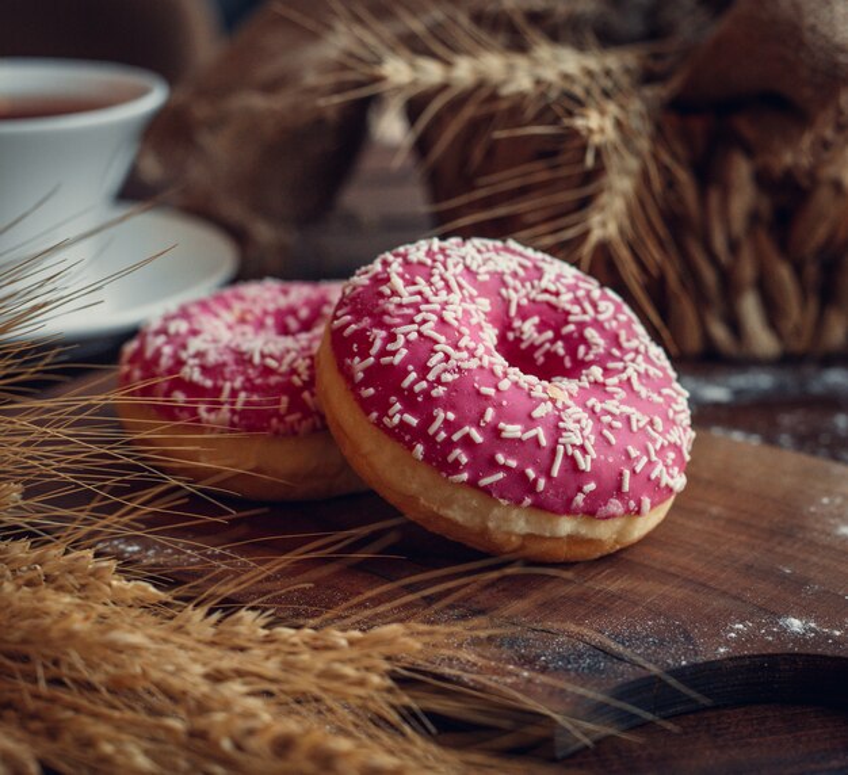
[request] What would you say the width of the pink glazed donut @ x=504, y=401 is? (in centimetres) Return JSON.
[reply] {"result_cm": 9.3}
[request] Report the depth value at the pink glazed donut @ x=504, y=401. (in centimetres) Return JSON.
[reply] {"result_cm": 38.5}
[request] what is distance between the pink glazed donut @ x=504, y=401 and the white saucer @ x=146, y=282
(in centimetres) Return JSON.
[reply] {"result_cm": 18.9}
